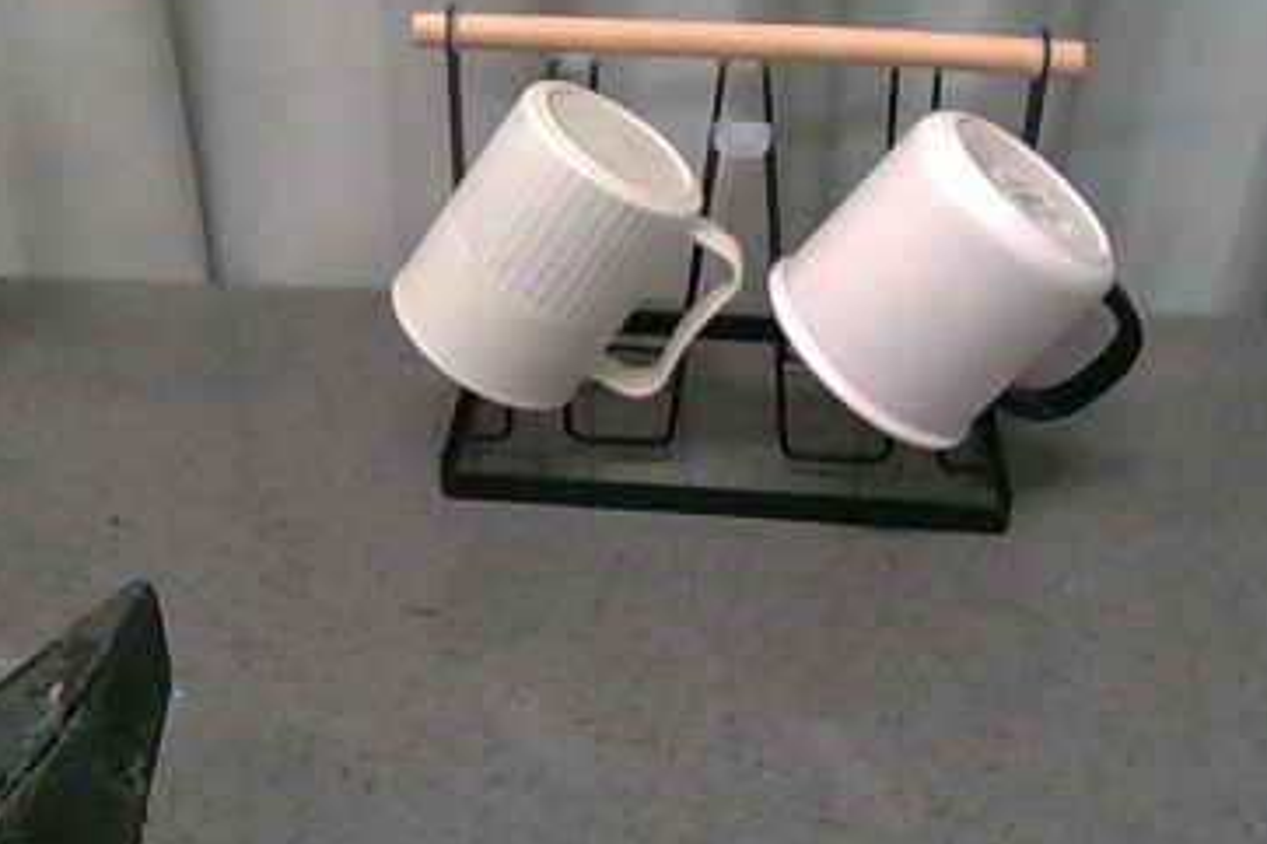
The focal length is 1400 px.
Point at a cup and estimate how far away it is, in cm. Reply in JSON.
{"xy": [575, 204], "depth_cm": 47.0}
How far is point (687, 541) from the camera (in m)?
0.53
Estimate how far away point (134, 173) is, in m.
0.67
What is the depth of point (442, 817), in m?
0.42
